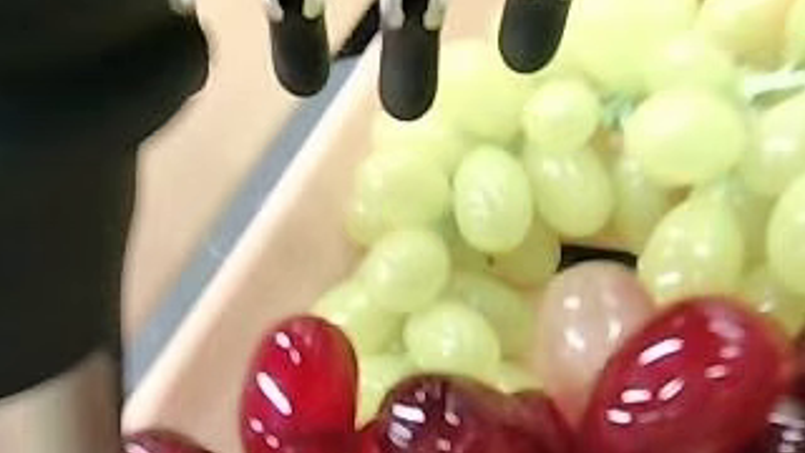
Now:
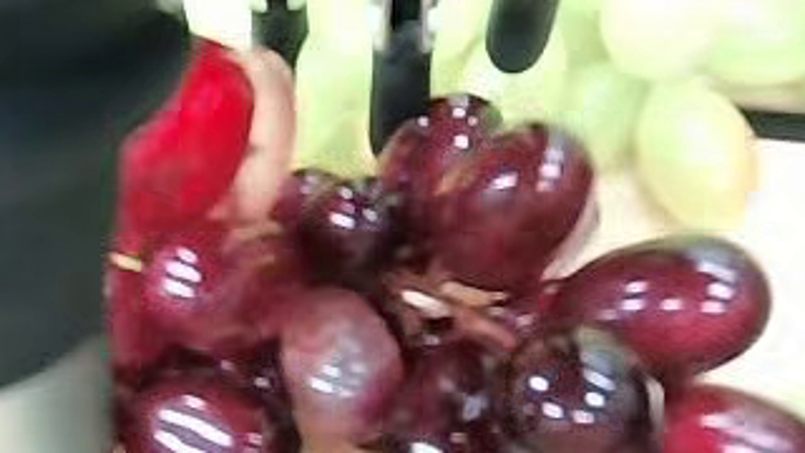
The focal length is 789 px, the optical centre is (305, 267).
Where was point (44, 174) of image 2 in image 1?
on the gripper
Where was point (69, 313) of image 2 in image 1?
on the gripper
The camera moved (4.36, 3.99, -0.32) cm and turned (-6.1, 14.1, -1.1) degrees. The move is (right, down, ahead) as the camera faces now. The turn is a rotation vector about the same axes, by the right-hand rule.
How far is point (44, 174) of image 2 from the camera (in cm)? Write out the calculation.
Match in image 1: it moves with the camera, so can't triangulate
Depth ≈ 6.1 cm
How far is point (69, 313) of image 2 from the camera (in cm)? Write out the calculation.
Match in image 1: it moves with the camera, so can't triangulate
Depth ≈ 7.2 cm
